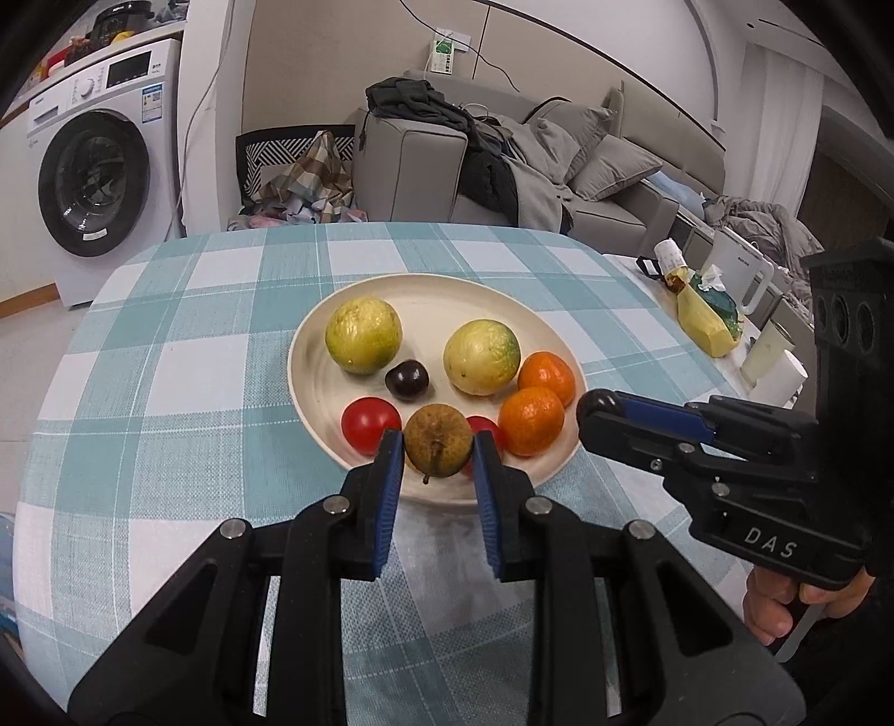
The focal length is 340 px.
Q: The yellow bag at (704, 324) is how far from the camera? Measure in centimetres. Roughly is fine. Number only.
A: 50
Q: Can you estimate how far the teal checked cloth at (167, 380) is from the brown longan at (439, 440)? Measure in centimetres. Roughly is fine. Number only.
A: 21
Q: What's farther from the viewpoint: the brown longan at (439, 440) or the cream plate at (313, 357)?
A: cream plate
